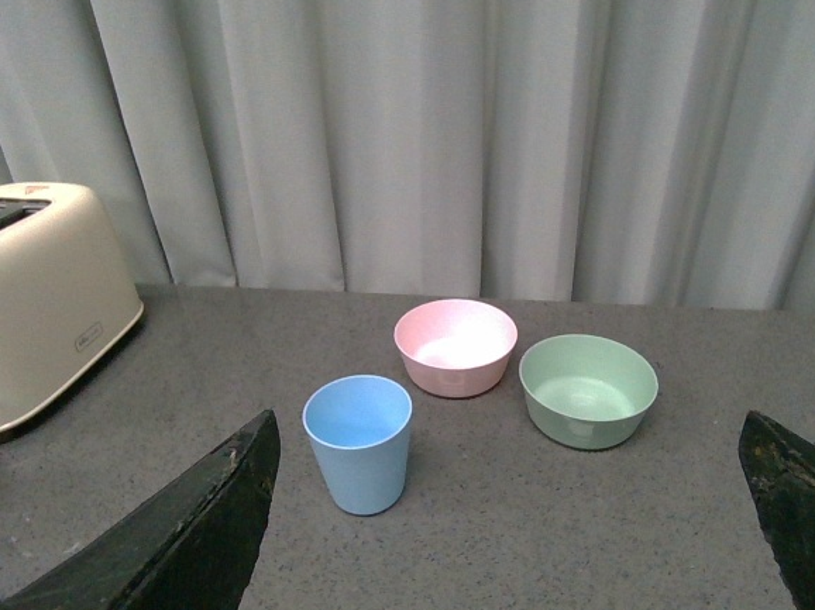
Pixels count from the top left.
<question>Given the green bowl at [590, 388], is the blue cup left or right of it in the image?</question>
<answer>left</answer>
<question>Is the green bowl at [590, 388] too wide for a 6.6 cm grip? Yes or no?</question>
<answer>yes</answer>
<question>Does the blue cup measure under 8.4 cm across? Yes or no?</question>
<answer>yes</answer>
